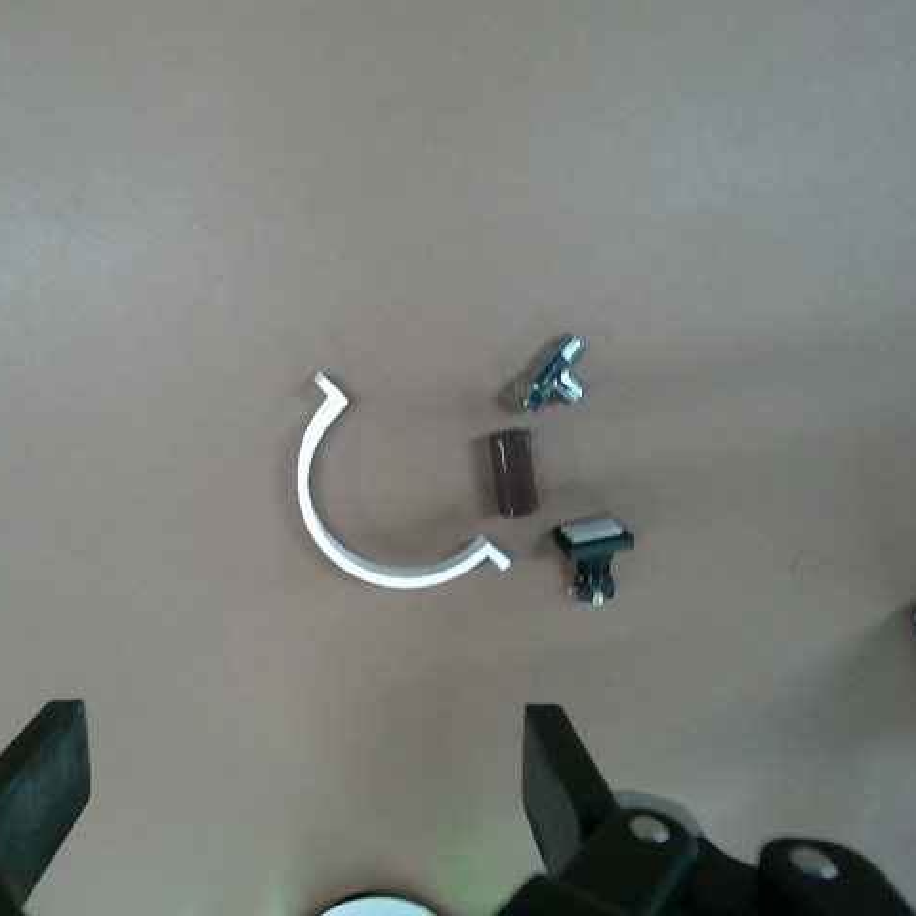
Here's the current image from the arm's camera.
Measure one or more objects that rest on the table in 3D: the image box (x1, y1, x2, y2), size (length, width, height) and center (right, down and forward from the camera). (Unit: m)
- dark brown cylinder: [489, 429, 538, 517]; [0.061, 0.029, 0.024]; [0.039, 0.009, 0.561] m

